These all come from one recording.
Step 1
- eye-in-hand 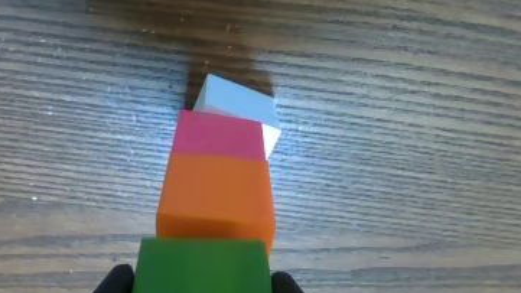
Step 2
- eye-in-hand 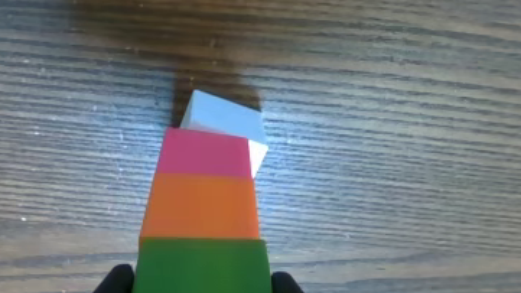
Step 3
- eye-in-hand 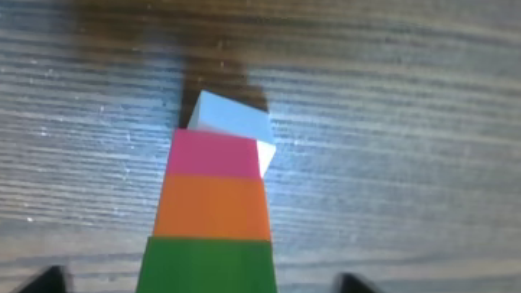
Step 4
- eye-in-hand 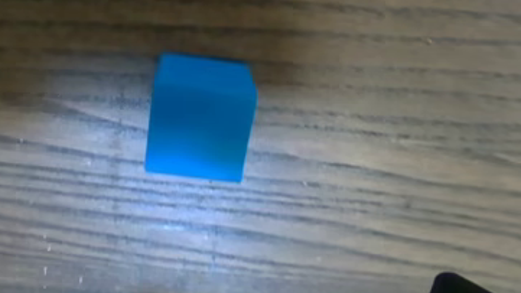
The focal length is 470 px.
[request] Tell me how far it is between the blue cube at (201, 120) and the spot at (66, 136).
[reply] 5.2 centimetres.
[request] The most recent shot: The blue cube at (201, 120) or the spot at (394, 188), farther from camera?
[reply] The spot at (394, 188).
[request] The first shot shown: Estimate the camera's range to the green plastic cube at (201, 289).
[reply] 8.6 centimetres.
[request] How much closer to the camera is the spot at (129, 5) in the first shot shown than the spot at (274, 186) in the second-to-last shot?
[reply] 3.3 centimetres.
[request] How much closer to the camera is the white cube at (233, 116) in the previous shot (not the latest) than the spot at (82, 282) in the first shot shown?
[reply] 5.3 centimetres.
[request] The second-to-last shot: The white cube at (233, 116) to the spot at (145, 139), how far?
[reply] 3.7 centimetres.
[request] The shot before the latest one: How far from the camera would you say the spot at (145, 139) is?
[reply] 17.2 centimetres.
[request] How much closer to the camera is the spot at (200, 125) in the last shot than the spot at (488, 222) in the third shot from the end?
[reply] 8.1 centimetres.
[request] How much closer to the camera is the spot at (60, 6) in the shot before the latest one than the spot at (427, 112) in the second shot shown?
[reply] 2.9 centimetres.
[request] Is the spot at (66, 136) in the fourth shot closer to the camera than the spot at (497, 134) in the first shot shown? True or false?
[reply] True.
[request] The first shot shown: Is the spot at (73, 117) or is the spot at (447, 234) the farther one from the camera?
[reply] The spot at (447, 234).
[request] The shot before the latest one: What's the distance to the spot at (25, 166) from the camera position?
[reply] 17.3 centimetres.
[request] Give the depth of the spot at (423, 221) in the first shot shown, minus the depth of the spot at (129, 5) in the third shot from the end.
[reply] 5.4 centimetres.
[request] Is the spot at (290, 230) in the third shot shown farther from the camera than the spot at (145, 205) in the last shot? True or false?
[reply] True.
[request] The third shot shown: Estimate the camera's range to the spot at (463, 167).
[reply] 18.8 centimetres.
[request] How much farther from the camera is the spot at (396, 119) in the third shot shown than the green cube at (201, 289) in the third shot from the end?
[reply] 9.1 centimetres.
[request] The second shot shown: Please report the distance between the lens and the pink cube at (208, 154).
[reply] 12.9 centimetres.
